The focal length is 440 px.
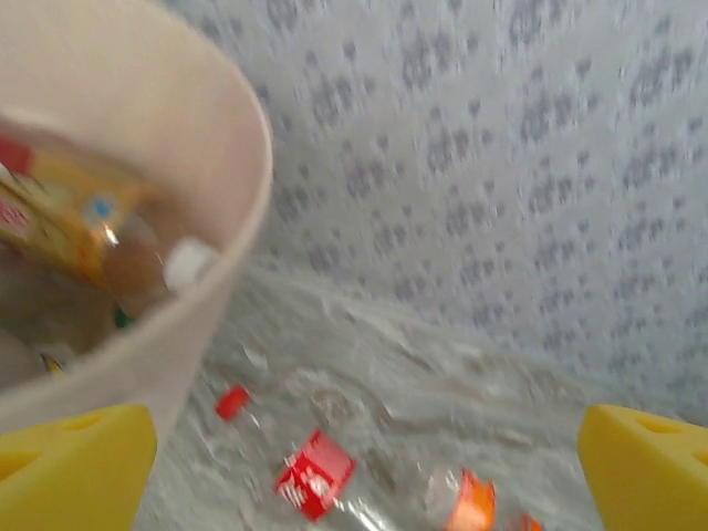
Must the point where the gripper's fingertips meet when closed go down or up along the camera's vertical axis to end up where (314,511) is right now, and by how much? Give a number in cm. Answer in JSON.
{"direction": "down", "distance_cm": 16.1}

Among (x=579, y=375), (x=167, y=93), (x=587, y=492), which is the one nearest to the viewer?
(x=167, y=93)

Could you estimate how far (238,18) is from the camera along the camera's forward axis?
34.1cm

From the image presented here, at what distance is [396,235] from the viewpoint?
0.493m

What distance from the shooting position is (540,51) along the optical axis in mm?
335

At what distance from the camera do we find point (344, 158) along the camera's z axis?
42.6 centimetres

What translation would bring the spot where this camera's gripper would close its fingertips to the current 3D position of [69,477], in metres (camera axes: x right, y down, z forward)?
(-0.048, -0.001, -0.024)

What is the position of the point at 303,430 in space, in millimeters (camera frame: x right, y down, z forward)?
(-55, 162, 427)

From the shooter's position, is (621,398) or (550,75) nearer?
(550,75)

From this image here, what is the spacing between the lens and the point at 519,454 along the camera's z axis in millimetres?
504

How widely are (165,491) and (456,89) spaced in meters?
0.413

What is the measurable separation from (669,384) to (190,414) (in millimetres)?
683

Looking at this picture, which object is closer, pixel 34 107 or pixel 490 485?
pixel 34 107

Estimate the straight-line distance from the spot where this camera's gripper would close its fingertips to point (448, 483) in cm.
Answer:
34.8

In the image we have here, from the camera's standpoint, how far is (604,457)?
8.4cm

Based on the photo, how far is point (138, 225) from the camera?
238 mm

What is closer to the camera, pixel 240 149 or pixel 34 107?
pixel 240 149

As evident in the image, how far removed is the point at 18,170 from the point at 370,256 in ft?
1.157

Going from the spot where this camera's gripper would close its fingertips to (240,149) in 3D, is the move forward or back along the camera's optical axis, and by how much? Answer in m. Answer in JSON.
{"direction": "forward", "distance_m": 0.118}

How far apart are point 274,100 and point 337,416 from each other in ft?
1.035

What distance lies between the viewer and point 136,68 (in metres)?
0.253

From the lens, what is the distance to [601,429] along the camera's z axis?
3.34 inches

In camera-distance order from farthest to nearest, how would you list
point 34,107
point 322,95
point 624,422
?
point 322,95 → point 34,107 → point 624,422

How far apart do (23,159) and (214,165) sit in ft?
0.341

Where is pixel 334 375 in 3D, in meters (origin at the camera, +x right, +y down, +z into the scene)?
(-0.027, 0.120, 0.477)

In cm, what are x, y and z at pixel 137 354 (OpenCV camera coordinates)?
(-6.6, 2.6, 12.8)

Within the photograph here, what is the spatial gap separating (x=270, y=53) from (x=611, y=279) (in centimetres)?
44.4
